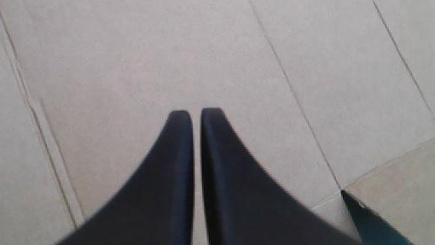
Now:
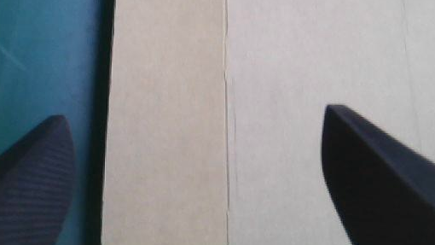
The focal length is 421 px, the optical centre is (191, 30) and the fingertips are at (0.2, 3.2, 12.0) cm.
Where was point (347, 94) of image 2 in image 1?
[185, 59]
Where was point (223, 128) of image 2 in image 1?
[45, 160]
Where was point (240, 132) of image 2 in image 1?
[70, 155]
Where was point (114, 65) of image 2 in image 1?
out of view
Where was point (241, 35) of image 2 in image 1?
[35, 49]
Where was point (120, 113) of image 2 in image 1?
out of view
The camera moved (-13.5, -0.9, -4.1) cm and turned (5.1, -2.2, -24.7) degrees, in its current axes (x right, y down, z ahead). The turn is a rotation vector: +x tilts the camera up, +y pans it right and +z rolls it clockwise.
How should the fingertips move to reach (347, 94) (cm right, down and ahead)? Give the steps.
Match in image 1: (185, 59)
Lens distortion: small
Corrected for the turn = (185, 59) rotated by (-5.1, 2.2, 24.7) degrees = (181, 94)
Shift in x = 181 − 347 = -166 px
Pixels from centre = 181 − 191 = -10 px
Depth = (focal length × move right − pixels from centre × move ahead) ÷ shift = (421 × (-13.5) − (-10) × (-4.1)) ÷ (-166) = (-5683.5 − 41) ÷ (-166) = -5724.5 ÷ (-166) = 34.5 cm
Right of the camera = (x − centre x) × depth ÷ focal length = (347 − 191) × 34.5 ÷ 421 = 12.8 cm
Down from the camera = (y − centre y) × depth ÷ focal length = (94 − 30) × 34.5 ÷ 421 = 5.2 cm
Offset = (right, down, depth) − fingertips = (12.8, 5.2, 34.5) − (0.2, 3.2, 12.0) = (12.6, 2.0, 22.5) cm
Would closing now pinch that exact spot? no
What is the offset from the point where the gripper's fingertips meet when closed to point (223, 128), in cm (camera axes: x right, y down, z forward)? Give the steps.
Match in image 1: (45, 160)
Lens distortion: small
Corrected for the turn = (45, 160) rotated by (-5.1, 2.2, 24.7) degrees = (10, 128)
Shift in x = 10 − 223 = -213 px
Pixels from centre = 10 − 191 = -181 px
Depth = (focal length × move right − pixels from centre × move ahead) ÷ shift = (421 × (-13.5) − (-181) × (-4.1)) ÷ (-213) = (-5683.5 − 742.1) ÷ (-213) = -6425.6 ÷ (-213) = 30.2 cm
Right of the camera = (x − centre x) × depth ÷ focal length = (223 − 191) × 30.2 ÷ 421 = 2.3 cm
Down from the camera = (y − centre y) × depth ÷ focal length = (128 − 30) × 30.2 ÷ 421 = 7.0 cm
Offset = (right, down, depth) − fingertips = (2.3, 7.0, 30.2) − (0.2, 3.2, 12.0) = (2.1, 3.8, 18.2) cm
Would closing now pinch that exact spot? no
